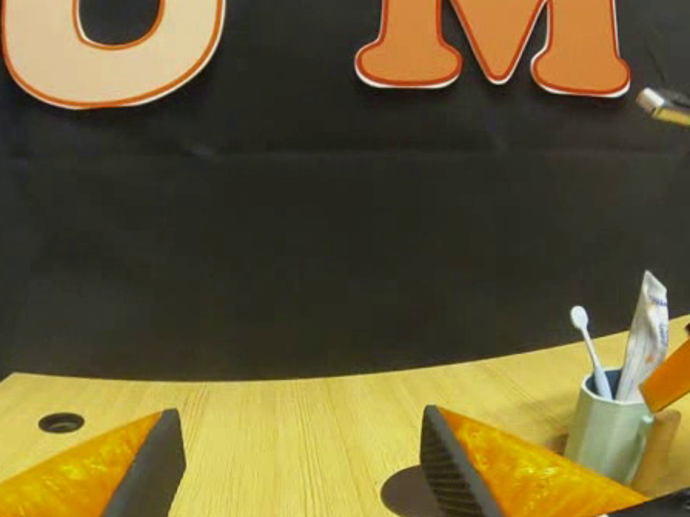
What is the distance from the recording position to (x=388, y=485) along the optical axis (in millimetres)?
443

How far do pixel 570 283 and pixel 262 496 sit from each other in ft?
1.645

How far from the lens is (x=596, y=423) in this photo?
0.385m

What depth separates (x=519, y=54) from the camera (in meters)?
0.530

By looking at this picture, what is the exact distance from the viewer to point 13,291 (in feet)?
1.753

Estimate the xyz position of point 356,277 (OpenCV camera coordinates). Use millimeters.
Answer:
(15, 27, 608)

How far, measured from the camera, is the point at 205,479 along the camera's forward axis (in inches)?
17.32

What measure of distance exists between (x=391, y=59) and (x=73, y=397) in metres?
0.632

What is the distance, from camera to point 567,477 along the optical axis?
103 mm

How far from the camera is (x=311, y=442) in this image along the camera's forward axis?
0.517 metres

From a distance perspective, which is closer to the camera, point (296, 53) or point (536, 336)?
point (296, 53)

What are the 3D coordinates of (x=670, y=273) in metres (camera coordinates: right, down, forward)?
(0.536, 0.044, 0.683)

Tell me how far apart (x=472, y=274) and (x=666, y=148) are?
0.376m

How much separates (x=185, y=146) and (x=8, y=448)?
0.459 metres

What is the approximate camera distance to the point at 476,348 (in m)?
0.686

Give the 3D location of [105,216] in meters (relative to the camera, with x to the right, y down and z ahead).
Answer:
(-0.281, -0.052, 0.528)

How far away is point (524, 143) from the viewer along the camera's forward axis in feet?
1.899

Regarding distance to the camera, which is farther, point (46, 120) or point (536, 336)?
point (536, 336)

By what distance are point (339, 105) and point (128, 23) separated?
0.266 meters

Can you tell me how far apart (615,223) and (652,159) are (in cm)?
12.6
